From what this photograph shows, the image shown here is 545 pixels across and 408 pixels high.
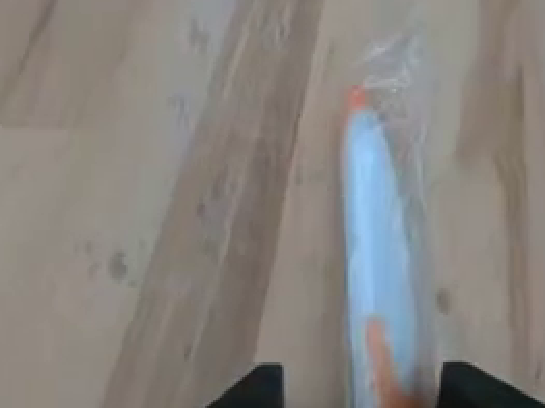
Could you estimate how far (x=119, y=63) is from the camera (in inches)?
5.40

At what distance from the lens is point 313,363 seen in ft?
0.32

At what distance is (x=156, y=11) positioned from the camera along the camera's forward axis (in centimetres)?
14.4

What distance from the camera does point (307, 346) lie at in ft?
0.33

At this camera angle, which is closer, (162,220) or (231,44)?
(162,220)

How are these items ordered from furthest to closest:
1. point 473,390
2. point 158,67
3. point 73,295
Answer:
point 158,67, point 73,295, point 473,390

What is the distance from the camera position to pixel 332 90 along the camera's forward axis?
12.8cm

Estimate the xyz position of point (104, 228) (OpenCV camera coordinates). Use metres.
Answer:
(-0.029, 0.004, 0.116)

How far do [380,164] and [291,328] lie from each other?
3.4 cm

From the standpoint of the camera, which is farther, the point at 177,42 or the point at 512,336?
the point at 177,42

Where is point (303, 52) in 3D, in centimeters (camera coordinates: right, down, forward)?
(0.6, -2.9, 13.4)

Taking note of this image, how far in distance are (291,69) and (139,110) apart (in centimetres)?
3.0

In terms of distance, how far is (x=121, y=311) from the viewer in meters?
0.11

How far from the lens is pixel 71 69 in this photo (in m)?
0.14

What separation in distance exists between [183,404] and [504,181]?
64 millimetres

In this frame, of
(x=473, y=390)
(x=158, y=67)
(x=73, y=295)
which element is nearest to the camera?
(x=473, y=390)

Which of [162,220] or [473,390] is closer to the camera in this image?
[473,390]

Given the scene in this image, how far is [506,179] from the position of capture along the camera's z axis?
0.11 metres

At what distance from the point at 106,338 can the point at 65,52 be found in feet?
0.21

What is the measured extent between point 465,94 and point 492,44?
0.046 feet

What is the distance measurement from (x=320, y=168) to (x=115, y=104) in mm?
42

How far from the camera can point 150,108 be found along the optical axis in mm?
130

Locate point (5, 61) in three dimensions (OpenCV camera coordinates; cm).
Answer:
(-5.4, -2.9, 14.1)
